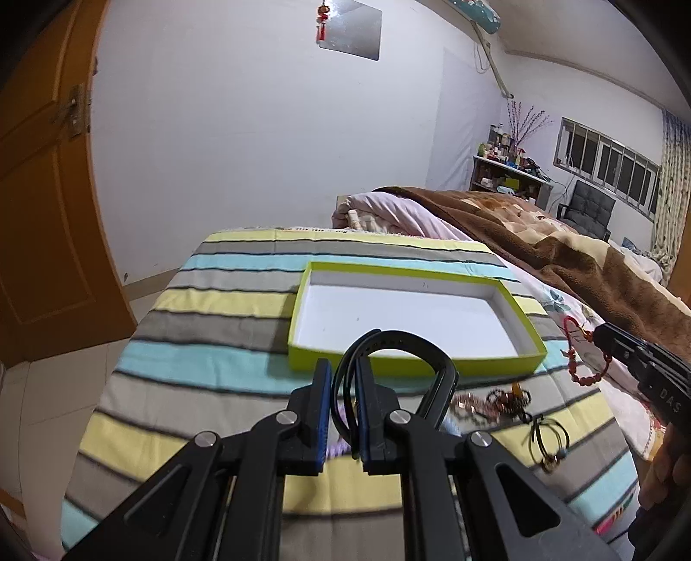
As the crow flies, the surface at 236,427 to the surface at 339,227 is 73 cm.
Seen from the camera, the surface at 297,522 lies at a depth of 13 cm.
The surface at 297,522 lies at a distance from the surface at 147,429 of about 14 cm.
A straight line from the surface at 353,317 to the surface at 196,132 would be 112 cm long.
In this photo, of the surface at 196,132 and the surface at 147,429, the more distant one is the surface at 196,132.
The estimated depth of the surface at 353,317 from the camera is 30 cm.
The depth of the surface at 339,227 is 83 cm.
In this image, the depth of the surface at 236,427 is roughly 18 cm.
